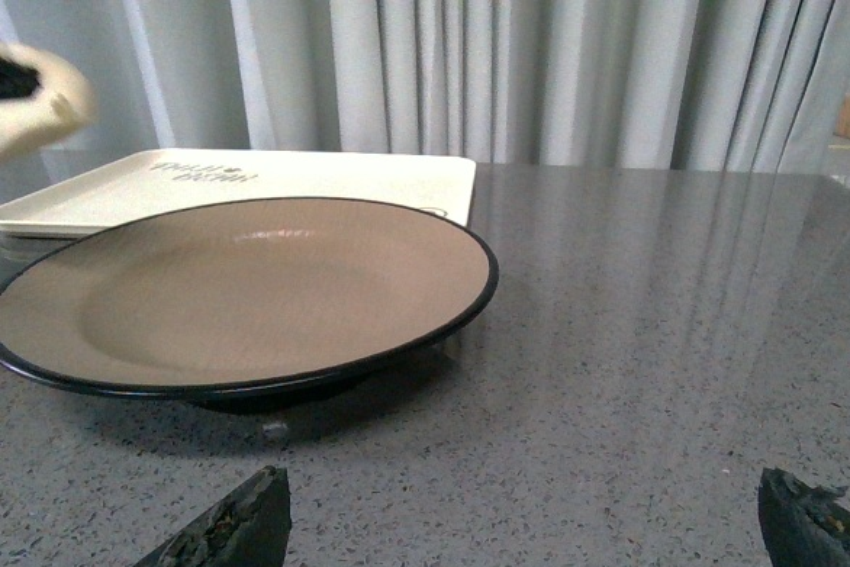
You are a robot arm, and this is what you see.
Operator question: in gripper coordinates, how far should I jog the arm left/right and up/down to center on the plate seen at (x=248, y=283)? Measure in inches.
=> 5.1 in left, 2.3 in down
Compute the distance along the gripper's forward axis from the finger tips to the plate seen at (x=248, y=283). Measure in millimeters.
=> 226 mm
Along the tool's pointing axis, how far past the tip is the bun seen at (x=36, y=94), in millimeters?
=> 228 mm
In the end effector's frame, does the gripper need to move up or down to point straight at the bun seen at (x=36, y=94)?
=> up
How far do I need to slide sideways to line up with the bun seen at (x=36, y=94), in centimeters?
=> 21.7 cm left
